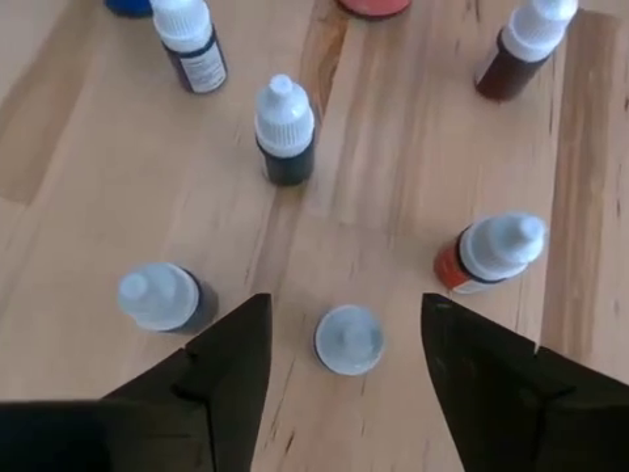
In the wrist camera's frame, what's the left/right, up/down and forward/back translation from the round whitish cap seen at <285, 119> to the small bottle seen at <530, 38>?
[A] right 7.7 centimeters / down 3.1 centimeters / forward 1.7 centimeters
[B] left 7.7 centimeters / up 3.1 centimeters / forward 1.7 centimeters
[C] left 7.7 centimeters / down 3.1 centimeters / forward 1.7 centimeters
[D] right 7.7 centimeters / up 3.1 centimeters / forward 1.7 centimeters
=> D
Is the round whitish cap seen at <285, 119> more than 3 centimeters in width?
[A] No
[B] Yes
=> A
